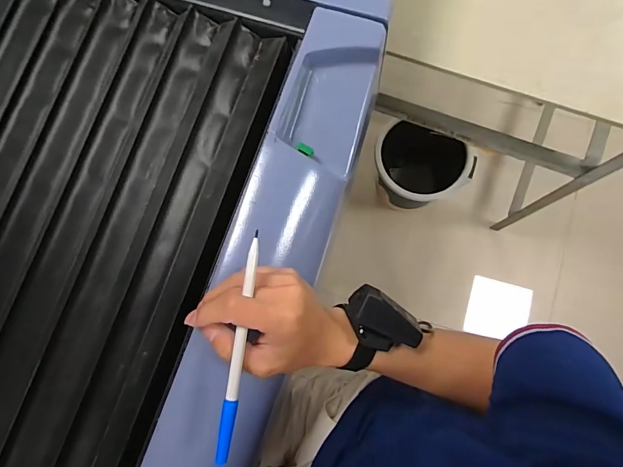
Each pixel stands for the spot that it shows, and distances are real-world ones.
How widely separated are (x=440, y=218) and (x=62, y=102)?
42.22 inches

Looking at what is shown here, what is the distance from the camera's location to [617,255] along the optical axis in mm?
1483

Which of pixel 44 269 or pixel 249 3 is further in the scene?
pixel 249 3

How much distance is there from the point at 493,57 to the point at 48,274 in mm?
677

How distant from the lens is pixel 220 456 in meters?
0.29

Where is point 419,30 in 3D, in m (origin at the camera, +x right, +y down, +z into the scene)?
(0.175, -0.327, 0.634)

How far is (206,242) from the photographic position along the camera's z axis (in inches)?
14.56

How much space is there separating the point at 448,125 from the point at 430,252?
1.660 ft

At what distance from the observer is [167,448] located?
1.083 feet

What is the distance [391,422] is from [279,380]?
0.608 ft

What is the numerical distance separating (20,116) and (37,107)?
0.76 inches

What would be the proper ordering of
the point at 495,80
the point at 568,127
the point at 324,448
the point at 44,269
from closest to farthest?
the point at 44,269, the point at 324,448, the point at 495,80, the point at 568,127

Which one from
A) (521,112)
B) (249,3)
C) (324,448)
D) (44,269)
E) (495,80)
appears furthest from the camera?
(521,112)

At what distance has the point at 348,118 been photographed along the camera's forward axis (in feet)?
1.37

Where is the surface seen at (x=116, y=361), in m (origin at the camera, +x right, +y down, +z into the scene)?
(-0.182, 0.120, 0.359)

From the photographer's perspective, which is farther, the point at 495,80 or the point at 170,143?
the point at 495,80

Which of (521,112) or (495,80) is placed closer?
(495,80)

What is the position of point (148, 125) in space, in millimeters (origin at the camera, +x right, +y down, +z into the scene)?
(-164, -109, 393)

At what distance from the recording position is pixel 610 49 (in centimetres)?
60.6

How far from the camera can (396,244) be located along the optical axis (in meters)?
1.21

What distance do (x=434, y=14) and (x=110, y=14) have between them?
1.601ft

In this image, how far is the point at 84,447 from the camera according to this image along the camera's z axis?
35.0 cm

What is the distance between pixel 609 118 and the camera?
1.903ft
